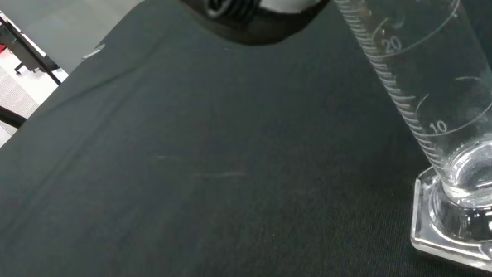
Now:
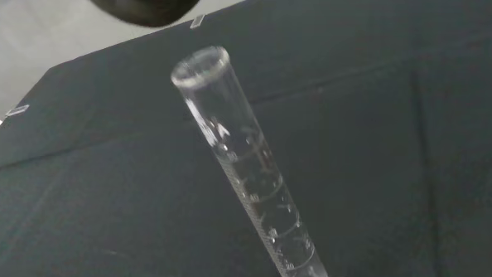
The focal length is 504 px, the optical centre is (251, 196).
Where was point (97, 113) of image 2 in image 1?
[167, 29]
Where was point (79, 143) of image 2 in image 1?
[145, 61]
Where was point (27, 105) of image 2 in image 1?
[103, 45]
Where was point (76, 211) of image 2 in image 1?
[129, 124]
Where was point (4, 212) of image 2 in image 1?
[60, 141]
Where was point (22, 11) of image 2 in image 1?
out of view
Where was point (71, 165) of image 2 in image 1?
[133, 82]
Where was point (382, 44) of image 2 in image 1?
out of view
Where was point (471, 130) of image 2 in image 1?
out of view
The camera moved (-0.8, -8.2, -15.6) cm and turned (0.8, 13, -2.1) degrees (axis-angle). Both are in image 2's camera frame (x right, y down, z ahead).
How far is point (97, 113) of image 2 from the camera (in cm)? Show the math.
In image 1: (167, 29)
Lens distortion: small
Corrected for the turn = (167, 29) rotated by (-0.8, -13, 2.1) degrees = (50, 21)
Disparity in y = 21 - 113 = -92 px
Pixels from centre = 21 - 196 = -175 px
Depth = (focal length * move down - pixels from centre * move ahead) / disparity = (504 * (-8.2) - (-175) * (-15.6)) / (-92) = (-4132.8 - 2730) / (-92) = -6862.8 / (-92) = 74.6 cm
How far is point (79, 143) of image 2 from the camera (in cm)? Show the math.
In image 1: (145, 61)
Lens distortion: small
Corrected for the turn = (145, 61) rotated by (-0.8, -13, 2.1) degrees = (23, 52)
Disparity in y = 52 - 143 = -91 px
Pixels from centre = 52 - 196 = -144 px
Depth = (focal length * move down - pixels from centre * move ahead) / disparity = (504 * (-8.2) - (-144) * (-15.6)) / (-91) = (-4132.8 - 2246.4) / (-91) = -6379.2 / (-91) = 70.1 cm
